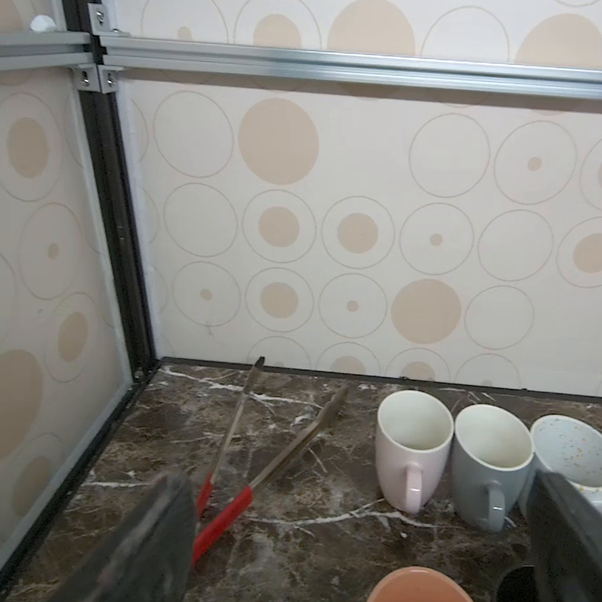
Does a 20 cm opening suffice to grasp the mug at (413, 419) across its width? Format: JSON
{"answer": true}

Camera-to-mug at (413, 419) range? Give it in cm. Format: JSON
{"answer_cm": 49.4}

